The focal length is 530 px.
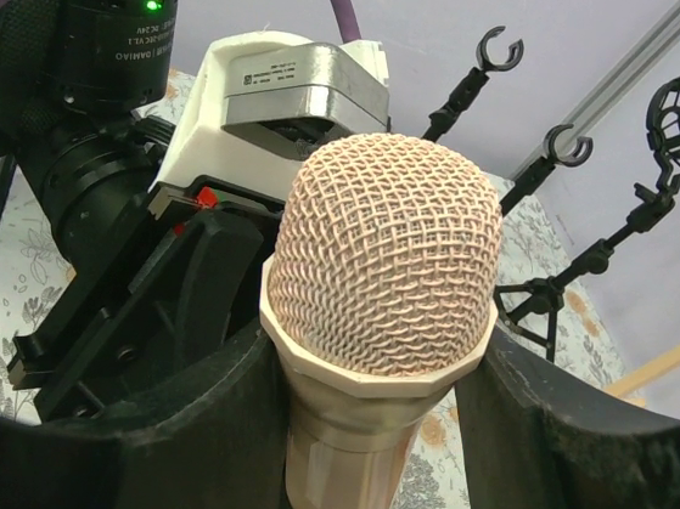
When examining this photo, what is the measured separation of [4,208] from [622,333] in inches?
28.31

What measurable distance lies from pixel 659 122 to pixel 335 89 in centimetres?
42.2

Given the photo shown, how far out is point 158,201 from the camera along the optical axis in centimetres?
16.8

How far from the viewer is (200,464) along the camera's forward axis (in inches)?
2.82

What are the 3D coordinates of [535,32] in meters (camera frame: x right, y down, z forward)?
(0.262, -0.298, 0.680)

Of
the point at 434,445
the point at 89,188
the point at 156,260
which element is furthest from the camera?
the point at 434,445

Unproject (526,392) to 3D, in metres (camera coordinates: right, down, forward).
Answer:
(0.029, 0.022, 0.081)

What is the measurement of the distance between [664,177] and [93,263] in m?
0.461

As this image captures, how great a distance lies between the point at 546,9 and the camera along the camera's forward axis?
657 mm

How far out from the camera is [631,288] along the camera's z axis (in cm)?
70.7

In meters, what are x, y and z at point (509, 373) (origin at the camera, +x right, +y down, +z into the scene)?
(0.029, 0.021, 0.090)

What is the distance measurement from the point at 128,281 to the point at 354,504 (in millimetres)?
106

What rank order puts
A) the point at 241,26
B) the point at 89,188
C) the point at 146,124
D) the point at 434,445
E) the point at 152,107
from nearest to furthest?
the point at 89,188
the point at 146,124
the point at 434,445
the point at 152,107
the point at 241,26

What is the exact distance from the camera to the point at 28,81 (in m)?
0.203

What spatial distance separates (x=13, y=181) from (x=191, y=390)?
417 mm

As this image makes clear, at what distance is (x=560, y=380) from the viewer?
0.086 meters

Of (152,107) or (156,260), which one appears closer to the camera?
(156,260)

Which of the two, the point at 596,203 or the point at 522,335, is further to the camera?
the point at 596,203

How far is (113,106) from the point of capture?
21.1 cm

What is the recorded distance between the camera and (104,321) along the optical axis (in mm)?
179

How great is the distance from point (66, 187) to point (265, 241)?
3.20 inches

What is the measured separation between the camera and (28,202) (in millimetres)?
420

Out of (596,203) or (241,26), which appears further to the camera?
(596,203)
